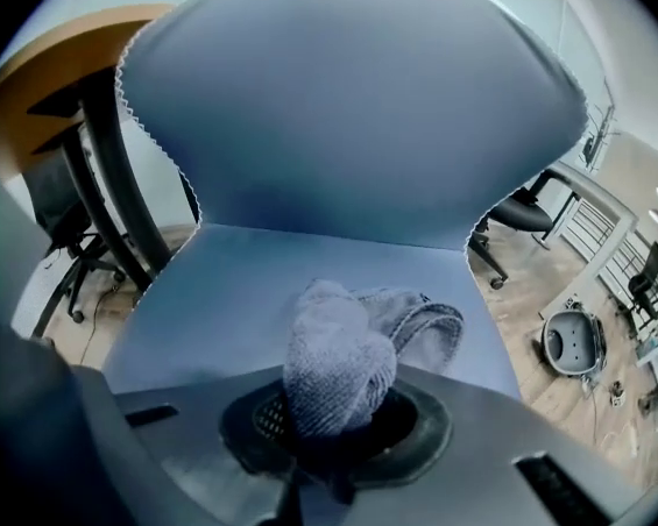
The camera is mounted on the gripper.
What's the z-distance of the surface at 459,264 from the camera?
Estimated at 0.183 m.
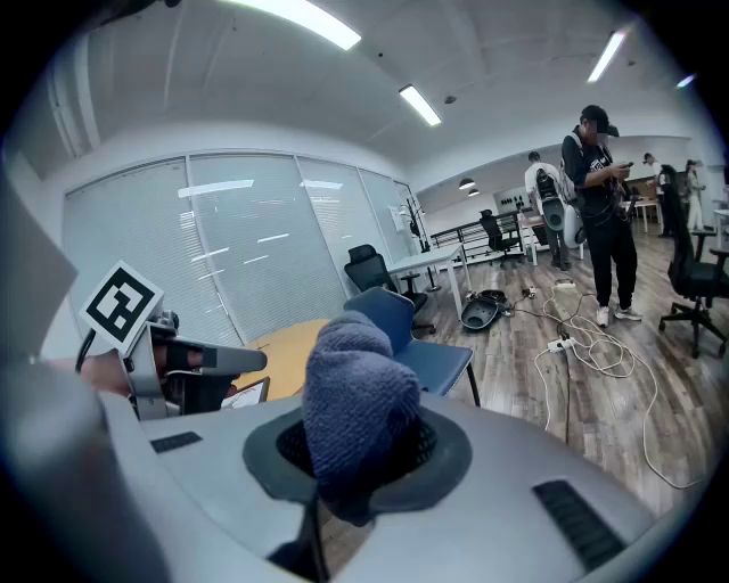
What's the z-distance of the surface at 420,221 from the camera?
Estimated at 3.634 m.
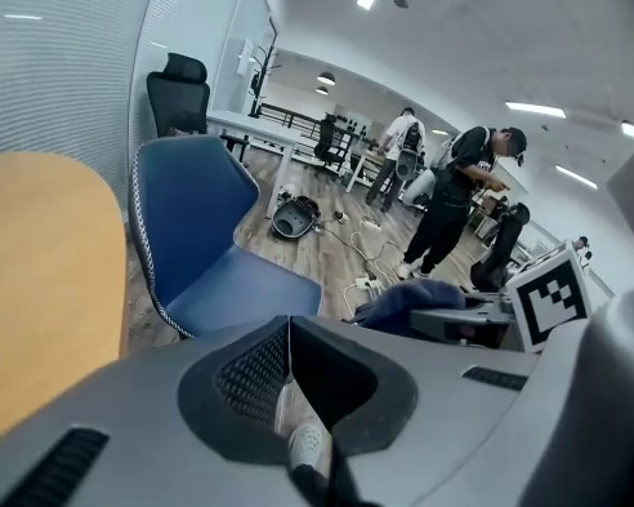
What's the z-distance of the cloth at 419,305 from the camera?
Estimated at 0.221 m.
